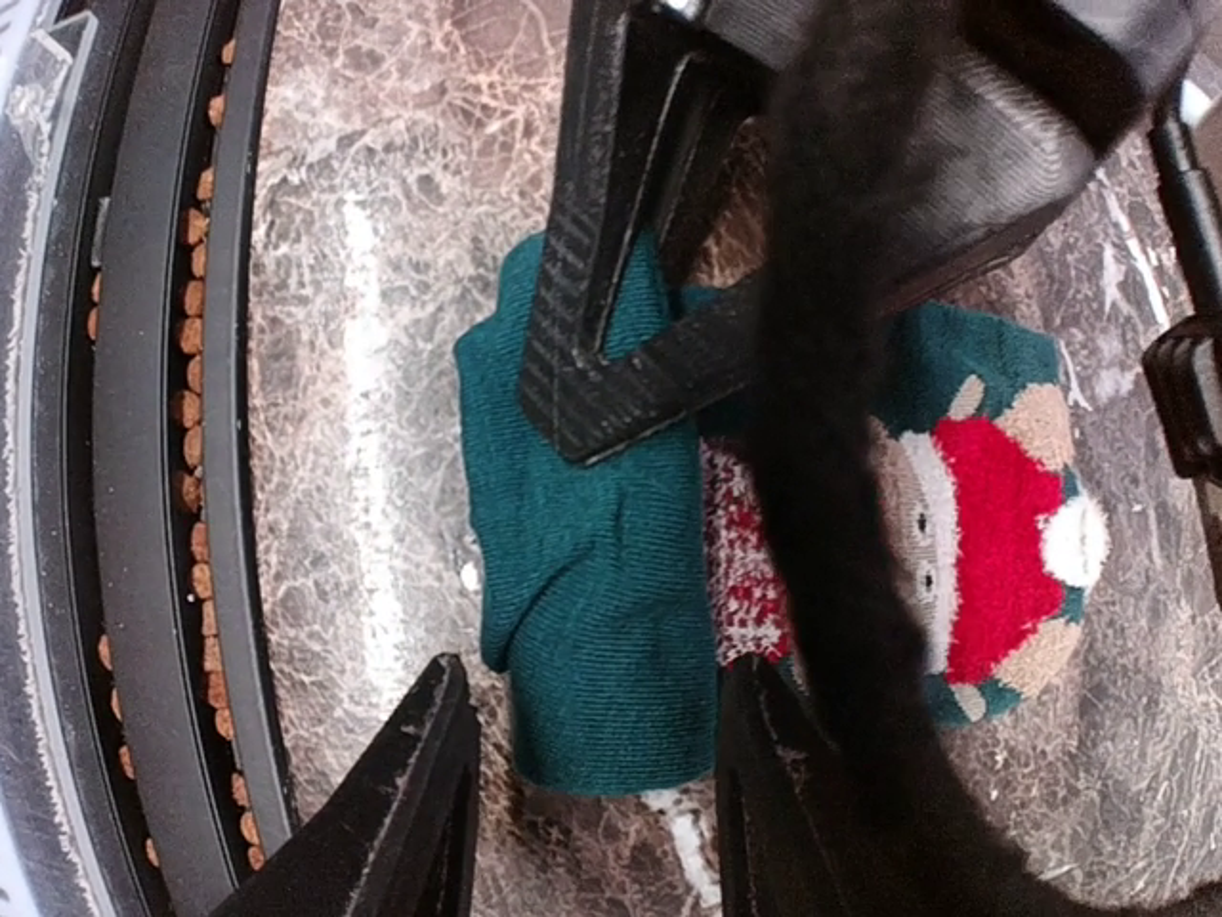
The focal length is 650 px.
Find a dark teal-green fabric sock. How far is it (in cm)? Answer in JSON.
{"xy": [596, 629], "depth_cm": 9.0}
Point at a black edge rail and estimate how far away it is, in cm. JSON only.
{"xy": [226, 449], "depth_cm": 11.4}
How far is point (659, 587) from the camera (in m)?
0.092
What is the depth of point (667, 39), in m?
0.071
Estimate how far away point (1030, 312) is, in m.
0.124
